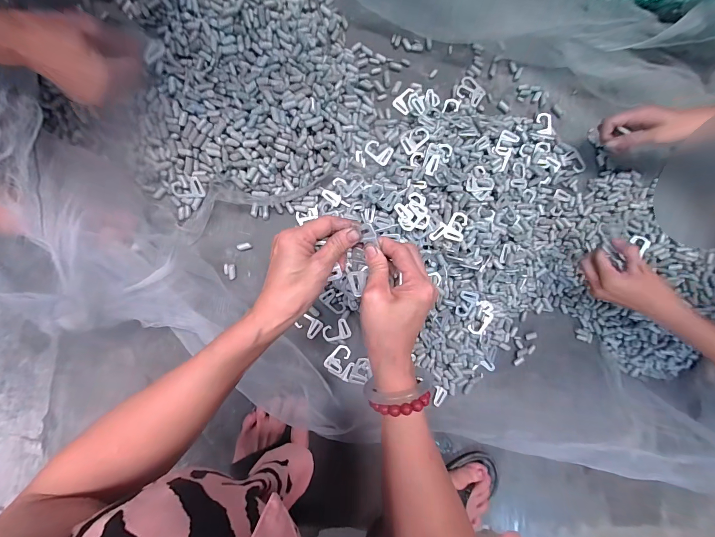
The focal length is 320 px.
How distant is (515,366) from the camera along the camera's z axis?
0.537 m

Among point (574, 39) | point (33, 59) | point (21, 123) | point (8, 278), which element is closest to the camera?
point (33, 59)

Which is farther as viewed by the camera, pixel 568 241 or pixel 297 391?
pixel 568 241

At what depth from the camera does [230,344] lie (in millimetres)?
275

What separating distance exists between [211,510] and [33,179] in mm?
409

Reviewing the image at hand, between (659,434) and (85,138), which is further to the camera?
(659,434)

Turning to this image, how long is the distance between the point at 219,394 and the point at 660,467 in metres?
0.690

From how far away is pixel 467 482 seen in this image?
19.55 inches

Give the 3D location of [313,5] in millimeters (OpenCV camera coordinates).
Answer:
(-66, -395, 485)

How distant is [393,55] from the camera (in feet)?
1.679

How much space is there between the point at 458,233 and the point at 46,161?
20.99 inches

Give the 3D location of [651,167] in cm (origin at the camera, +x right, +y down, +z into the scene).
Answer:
(50.8, -17.5, 55.9)

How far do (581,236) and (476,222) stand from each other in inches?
7.70

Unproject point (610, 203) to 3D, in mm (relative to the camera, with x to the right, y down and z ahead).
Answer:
(428, -110, 548)

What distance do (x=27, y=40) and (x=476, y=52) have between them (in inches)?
22.65

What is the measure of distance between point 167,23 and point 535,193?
616 mm

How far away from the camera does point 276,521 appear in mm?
159

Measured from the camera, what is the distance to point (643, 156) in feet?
1.814

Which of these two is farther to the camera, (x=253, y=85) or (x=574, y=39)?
(x=574, y=39)

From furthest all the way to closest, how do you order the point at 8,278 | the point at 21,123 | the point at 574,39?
the point at 574,39, the point at 8,278, the point at 21,123

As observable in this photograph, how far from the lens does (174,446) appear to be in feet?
0.875

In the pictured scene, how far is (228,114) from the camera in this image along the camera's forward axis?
439 mm

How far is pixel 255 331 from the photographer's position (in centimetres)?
27.6
